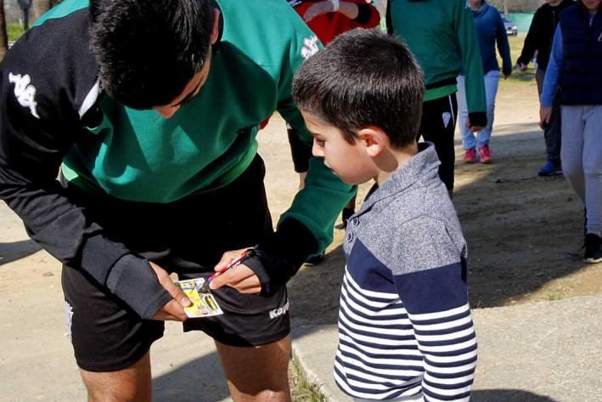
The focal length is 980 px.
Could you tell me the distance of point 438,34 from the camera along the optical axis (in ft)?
22.5

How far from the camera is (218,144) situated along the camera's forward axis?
8.63 feet

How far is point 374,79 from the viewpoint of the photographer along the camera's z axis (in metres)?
2.20

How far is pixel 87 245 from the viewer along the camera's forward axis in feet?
8.48

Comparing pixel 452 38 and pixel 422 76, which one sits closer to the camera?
pixel 422 76

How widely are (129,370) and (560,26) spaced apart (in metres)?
4.84

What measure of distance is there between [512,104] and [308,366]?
13.6 m

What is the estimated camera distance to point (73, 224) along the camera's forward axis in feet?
8.44

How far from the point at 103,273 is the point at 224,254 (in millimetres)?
352

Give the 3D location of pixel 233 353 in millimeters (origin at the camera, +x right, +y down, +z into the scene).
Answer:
(-195, 438, 2851)

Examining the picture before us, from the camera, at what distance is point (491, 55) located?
436 inches

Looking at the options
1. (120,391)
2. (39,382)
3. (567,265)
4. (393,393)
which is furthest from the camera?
(567,265)

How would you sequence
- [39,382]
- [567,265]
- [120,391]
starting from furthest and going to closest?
1. [567,265]
2. [39,382]
3. [120,391]

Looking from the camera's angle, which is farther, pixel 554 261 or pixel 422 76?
pixel 554 261

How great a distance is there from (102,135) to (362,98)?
0.71 meters

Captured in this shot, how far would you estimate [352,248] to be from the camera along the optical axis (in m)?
2.29

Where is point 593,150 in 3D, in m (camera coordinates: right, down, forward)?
(1.94, -0.33, 6.42)

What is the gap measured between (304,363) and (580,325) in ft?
4.40

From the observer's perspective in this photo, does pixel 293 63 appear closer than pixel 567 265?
Yes

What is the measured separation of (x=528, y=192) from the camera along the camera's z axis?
897cm

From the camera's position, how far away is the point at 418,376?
7.35 ft

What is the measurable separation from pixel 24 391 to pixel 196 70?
295cm

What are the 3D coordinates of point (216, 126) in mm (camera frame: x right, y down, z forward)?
(-220, -196, 2580)
